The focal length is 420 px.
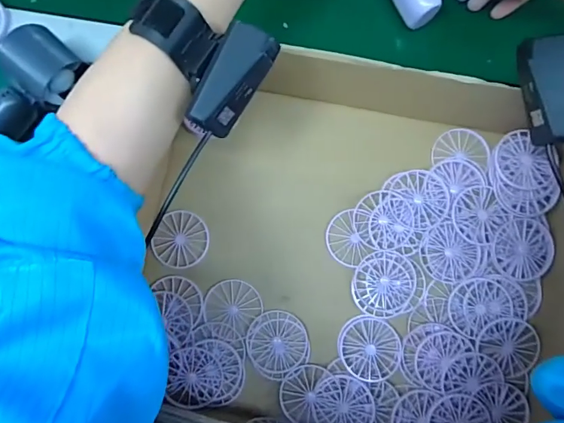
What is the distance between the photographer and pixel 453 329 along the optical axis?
13.64 inches

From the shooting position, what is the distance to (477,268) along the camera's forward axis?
35.3cm

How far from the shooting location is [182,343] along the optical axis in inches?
13.54

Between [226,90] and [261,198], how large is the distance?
12.6 centimetres

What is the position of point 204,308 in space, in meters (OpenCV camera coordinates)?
(-0.067, 0.083, 0.356)

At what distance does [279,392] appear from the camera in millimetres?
344

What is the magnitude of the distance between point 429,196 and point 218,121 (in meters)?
0.196

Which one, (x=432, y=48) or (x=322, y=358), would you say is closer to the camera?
(x=322, y=358)

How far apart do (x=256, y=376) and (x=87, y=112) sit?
24.0 cm

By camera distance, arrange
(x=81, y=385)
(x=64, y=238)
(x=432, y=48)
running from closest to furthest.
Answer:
(x=81, y=385), (x=64, y=238), (x=432, y=48)

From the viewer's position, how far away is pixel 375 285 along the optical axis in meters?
0.355

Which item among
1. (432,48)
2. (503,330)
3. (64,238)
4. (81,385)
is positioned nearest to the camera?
(81,385)

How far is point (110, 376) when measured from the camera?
0.189m

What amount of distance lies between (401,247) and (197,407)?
215 mm

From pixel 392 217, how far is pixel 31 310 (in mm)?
274

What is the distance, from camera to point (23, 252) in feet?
0.609

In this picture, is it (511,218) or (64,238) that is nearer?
(64,238)

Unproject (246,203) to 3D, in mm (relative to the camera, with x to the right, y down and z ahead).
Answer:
(-32, -7, 368)

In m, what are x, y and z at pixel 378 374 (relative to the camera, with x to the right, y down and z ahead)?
(0.079, 0.134, 0.341)

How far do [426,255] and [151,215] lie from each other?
0.242m

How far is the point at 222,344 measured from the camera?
1.139 feet

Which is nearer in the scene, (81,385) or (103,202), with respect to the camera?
(81,385)

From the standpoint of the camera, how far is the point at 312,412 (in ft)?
1.108
